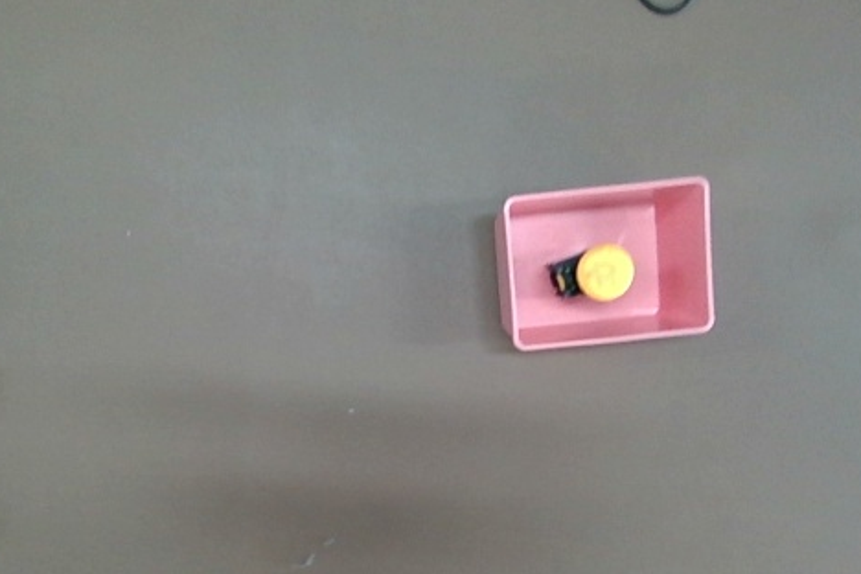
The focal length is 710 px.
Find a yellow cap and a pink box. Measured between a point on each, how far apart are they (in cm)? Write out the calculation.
Yellow cap: pixel (606, 271), depth: about 49.1 cm
Pink box: pixel (657, 219), depth: about 56.1 cm
Gap in the image plane: about 8.5 cm
Depth gap = 56.1 - 49.1 = 7.0 cm
Straight-line distance = sqrt(gap in the image plane^2 + depth gap^2) = sqrt(8.5^2 + 7.0^2) = 11.0 cm
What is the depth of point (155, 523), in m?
0.601
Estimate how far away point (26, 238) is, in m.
0.570
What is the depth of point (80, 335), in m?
0.581
